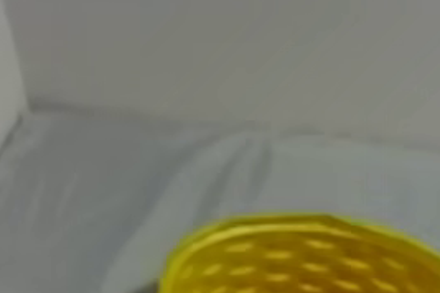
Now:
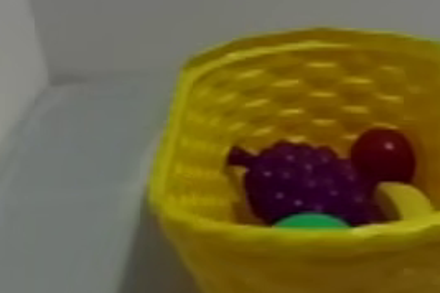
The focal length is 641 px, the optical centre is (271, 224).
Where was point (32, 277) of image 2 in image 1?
out of view
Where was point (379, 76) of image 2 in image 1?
[379, 265]
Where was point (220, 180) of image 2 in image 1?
out of view
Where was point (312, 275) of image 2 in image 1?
out of view
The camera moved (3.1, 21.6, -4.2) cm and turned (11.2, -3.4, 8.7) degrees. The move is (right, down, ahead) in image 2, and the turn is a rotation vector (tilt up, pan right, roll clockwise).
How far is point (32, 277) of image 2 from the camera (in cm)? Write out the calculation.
In image 1: out of view, so can't triangulate
Estimated depth ≈ 46.8 cm
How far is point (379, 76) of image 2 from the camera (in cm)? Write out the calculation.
In image 1: (379, 265)
Lens distortion: too large to triangulate
Estimated depth ≈ 47.1 cm
